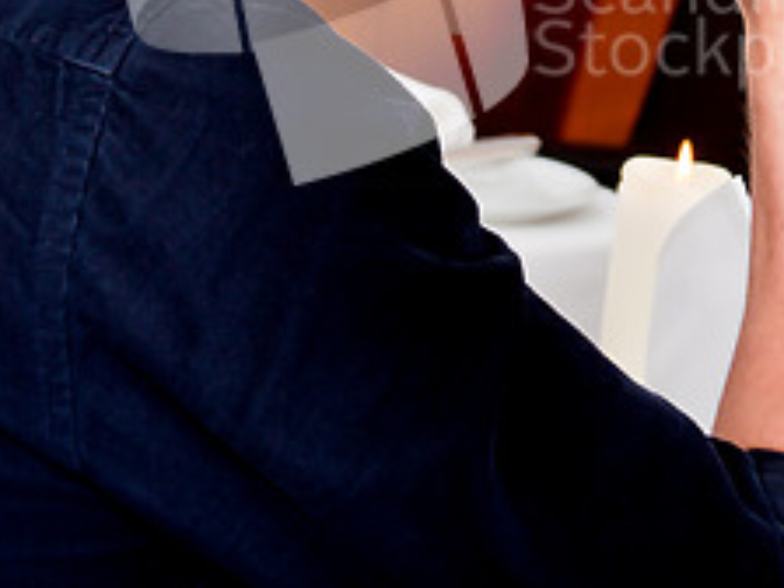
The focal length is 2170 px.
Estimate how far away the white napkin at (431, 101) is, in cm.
165.3
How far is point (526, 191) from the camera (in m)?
1.54
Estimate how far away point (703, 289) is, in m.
1.17
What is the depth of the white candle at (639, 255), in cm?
113.9
